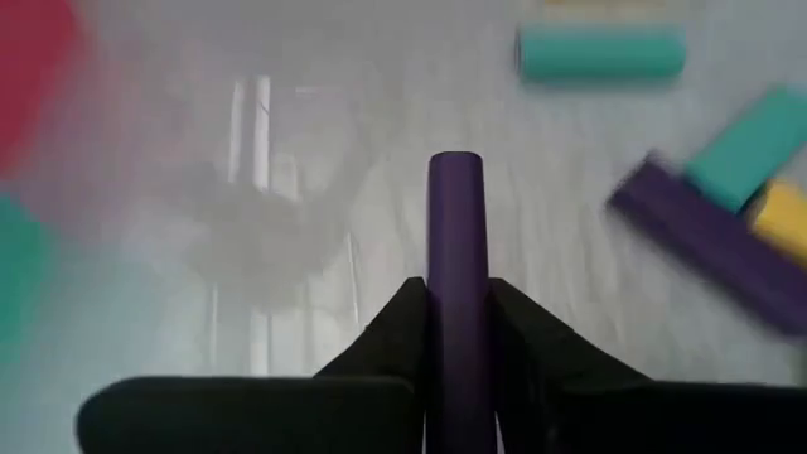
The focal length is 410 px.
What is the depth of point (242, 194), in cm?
16.6
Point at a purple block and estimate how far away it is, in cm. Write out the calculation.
Pixel: (662, 203)
Endpoints: (704, 270), (741, 220)
Size in pixels = sqrt((741 - 704)^2 + (270 - 220)^2) = 62 px
Actual size ≈ 2.2 cm
Distance from the camera = focal length * actual size / size in pixels = 410 * 2.2 / 62 = 14.5 cm
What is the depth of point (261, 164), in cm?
17.3
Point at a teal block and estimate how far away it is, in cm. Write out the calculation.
Pixel: (740, 159)
Endpoints: (733, 124), (779, 169)
Size in pixels = sqrt((779 - 733)^2 + (169 - 124)^2) = 64 px
Actual size ≈ 2.5 cm
Distance from the camera = focal length * actual size / size in pixels = 410 * 2.5 / 64 = 16.0 cm
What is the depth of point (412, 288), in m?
0.10
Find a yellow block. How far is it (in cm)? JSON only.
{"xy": [779, 222], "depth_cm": 14.8}
